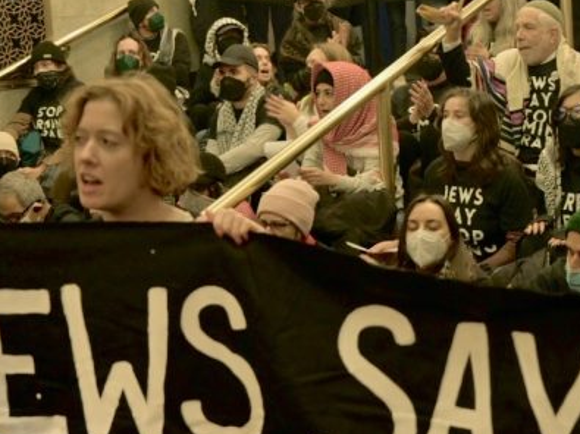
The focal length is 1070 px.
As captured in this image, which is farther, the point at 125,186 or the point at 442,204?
the point at 442,204

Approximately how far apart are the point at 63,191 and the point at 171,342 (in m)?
2.06

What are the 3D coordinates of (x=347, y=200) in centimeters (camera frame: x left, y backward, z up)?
(-30, -554, 9)

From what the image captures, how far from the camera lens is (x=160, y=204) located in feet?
9.66

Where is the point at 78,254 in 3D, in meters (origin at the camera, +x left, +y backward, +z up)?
(0.51, -2.63, -0.09)

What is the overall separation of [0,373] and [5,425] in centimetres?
13

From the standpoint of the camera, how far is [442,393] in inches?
85.6

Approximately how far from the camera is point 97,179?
282cm

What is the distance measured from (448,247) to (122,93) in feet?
5.90

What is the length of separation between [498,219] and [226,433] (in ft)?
8.75

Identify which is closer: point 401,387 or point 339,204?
point 401,387

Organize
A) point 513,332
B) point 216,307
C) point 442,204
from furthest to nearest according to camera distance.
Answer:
point 442,204 → point 216,307 → point 513,332

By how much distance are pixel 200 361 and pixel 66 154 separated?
89 centimetres

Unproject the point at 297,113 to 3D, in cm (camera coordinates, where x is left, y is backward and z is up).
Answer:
(-5, -650, 63)

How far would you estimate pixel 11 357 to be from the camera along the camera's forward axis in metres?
2.71

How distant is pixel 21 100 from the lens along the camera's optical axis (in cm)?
903

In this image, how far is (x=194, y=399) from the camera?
8.26 feet

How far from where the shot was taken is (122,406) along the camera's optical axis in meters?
2.60

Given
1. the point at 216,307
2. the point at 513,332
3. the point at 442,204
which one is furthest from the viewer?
the point at 442,204

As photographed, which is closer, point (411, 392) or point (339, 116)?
point (411, 392)

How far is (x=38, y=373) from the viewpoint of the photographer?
2695mm

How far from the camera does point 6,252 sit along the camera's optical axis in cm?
270

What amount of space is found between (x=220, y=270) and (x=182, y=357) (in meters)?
0.23
